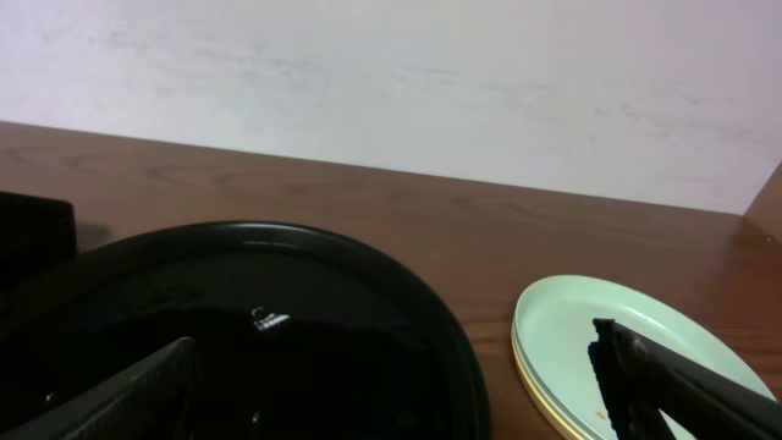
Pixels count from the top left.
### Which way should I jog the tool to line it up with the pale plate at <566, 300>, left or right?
The pale plate at <566, 300>? right.

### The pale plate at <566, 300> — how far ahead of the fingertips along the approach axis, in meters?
Estimated 0.238 meters.

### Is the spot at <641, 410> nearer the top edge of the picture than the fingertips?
No.

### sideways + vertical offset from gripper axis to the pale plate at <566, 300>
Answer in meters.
Go 0.168 meters right and 0.155 meters down.

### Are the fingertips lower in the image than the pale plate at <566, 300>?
Yes.

